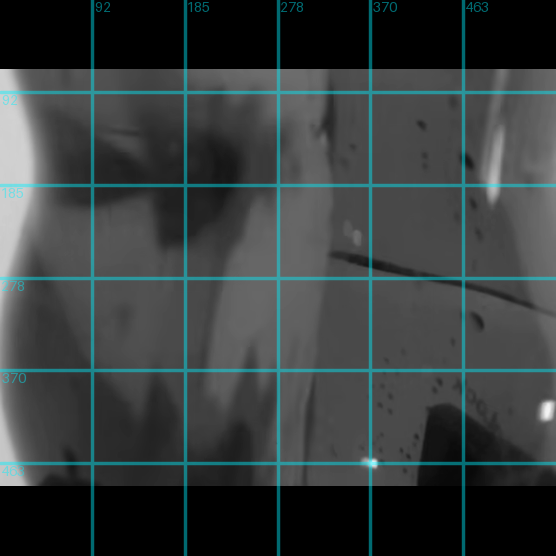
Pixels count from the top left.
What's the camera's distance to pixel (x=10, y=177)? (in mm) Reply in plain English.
Maybe 224 millimetres.
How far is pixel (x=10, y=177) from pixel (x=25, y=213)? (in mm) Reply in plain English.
The distance is about 16 millimetres.
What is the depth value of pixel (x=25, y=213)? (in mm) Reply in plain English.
Close to 230 millimetres.
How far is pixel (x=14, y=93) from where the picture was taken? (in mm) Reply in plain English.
Roughly 217 millimetres.
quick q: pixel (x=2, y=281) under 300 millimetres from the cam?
yep
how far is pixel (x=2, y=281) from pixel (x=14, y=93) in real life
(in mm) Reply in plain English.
Around 77 millimetres, point to point.
